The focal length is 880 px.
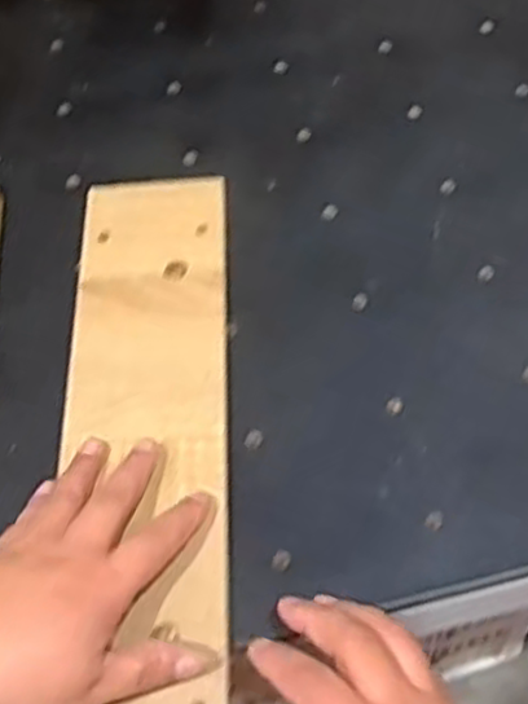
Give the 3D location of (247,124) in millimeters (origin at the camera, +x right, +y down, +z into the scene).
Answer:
(-11, -166, 637)

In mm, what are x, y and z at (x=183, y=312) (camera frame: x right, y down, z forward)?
(-48, -25, 539)

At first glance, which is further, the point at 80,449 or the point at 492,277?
the point at 492,277

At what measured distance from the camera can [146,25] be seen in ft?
2.295

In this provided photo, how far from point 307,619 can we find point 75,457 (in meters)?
0.156

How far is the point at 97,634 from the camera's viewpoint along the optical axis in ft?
1.265

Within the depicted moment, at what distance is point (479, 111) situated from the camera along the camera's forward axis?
62.1 centimetres

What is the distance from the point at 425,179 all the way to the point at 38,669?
1.281ft

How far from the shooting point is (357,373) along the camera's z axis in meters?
0.526

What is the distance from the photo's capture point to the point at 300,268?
56.4 centimetres

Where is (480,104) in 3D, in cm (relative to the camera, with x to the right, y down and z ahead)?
(15.9, -18.1, 62.5)

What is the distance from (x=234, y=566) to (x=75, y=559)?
0.088 metres

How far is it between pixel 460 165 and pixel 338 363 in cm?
17.6

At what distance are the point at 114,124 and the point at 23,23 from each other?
0.150 m

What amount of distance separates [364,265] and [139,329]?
5.85 inches

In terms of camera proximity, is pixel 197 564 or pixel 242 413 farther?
pixel 242 413

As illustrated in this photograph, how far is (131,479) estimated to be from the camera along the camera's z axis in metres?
0.455

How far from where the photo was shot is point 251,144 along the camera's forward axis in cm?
62.6

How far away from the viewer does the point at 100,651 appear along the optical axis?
0.385 meters

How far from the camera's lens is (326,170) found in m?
0.607
